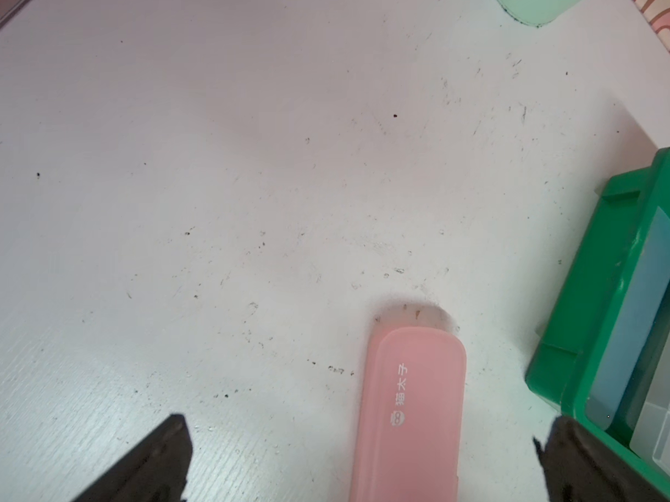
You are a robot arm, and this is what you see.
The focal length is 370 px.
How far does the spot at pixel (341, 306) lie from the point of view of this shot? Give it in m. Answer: 0.266
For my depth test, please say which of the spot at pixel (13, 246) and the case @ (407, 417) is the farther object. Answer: case @ (407, 417)
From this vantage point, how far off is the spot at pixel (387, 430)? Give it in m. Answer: 0.269
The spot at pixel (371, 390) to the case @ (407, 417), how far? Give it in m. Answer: 0.039
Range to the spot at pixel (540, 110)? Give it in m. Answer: 0.324
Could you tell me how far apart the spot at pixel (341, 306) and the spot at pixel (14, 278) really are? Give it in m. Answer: 0.185
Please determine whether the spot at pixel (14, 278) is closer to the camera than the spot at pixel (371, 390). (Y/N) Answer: Y
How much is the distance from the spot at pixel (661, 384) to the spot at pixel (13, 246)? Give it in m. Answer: 0.498
